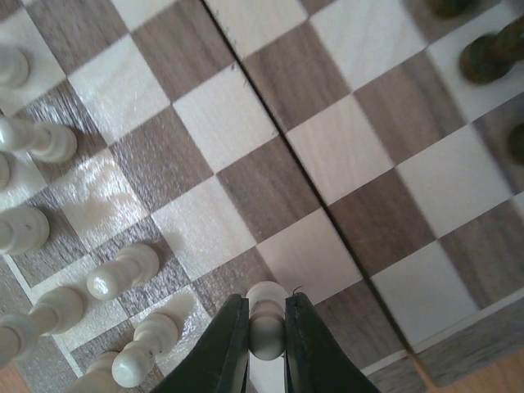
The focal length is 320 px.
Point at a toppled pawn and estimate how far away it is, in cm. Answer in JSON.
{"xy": [135, 265], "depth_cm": 11.2}
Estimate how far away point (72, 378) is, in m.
0.130
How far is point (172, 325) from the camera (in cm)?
12.3
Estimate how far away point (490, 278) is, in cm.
11.5
